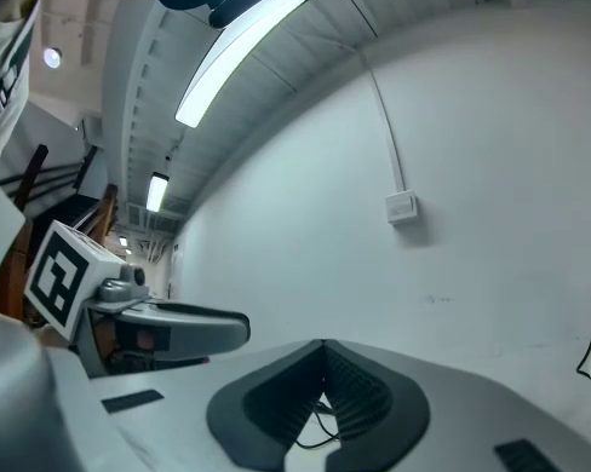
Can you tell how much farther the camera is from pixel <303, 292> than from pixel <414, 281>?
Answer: 29.8cm
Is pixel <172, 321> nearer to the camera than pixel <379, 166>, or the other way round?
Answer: Pixel <172, 321>
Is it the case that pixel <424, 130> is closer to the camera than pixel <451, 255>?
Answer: No
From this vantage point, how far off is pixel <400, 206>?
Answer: 46.4cm
